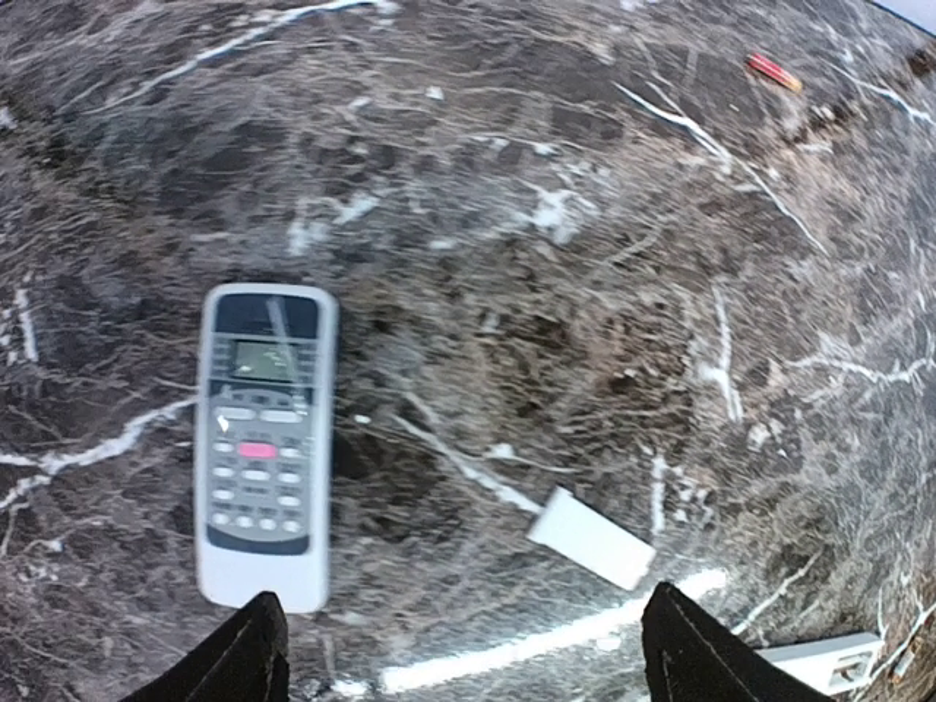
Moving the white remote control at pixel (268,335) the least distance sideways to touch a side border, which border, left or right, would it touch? Left
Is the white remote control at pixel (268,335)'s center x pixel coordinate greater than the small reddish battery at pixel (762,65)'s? No
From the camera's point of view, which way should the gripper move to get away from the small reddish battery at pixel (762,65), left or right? Left
